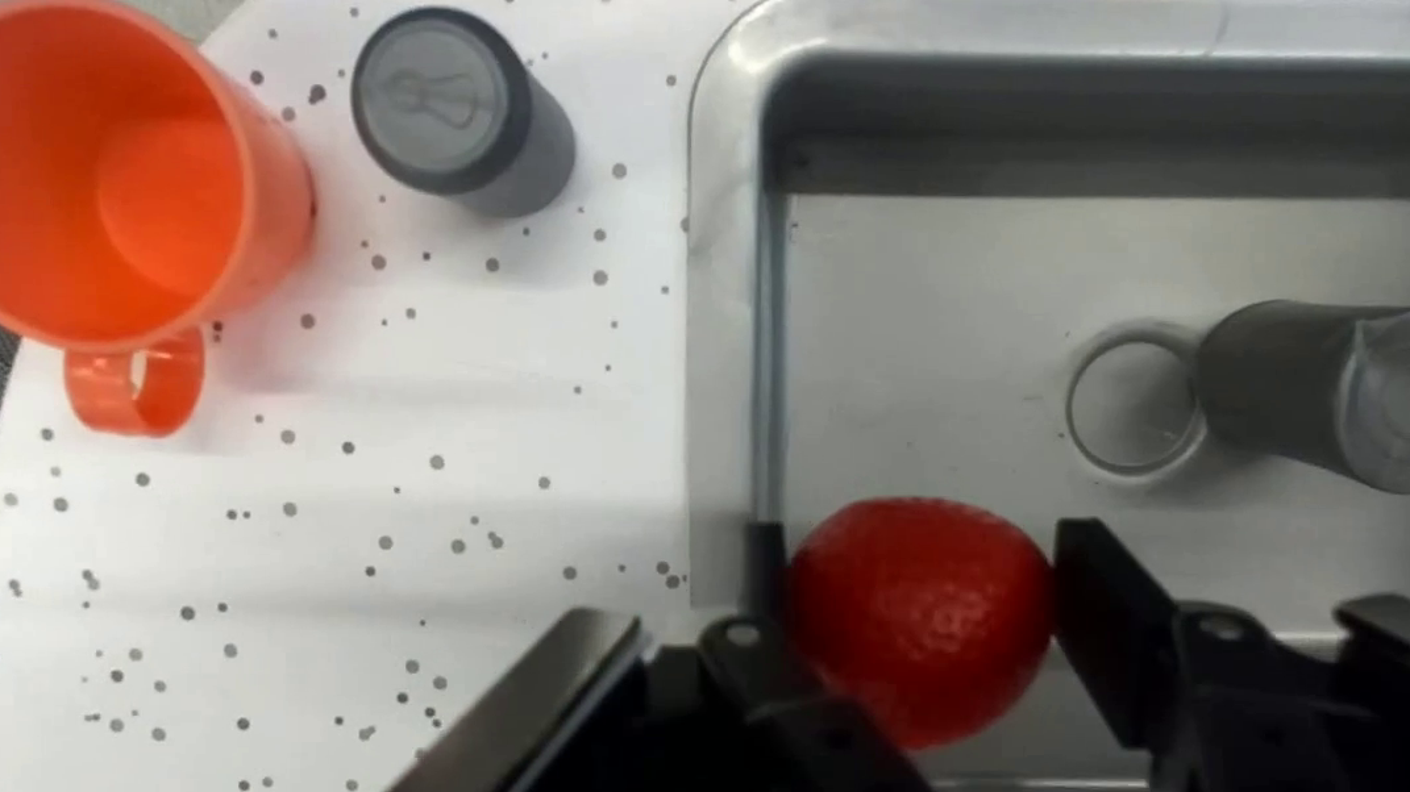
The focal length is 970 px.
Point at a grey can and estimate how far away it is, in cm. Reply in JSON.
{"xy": [462, 126], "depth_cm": 14.7}
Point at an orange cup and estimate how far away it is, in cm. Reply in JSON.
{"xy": [117, 175], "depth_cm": 19.8}
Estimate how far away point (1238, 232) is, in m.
0.264
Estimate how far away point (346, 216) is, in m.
0.204
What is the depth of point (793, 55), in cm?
19.7
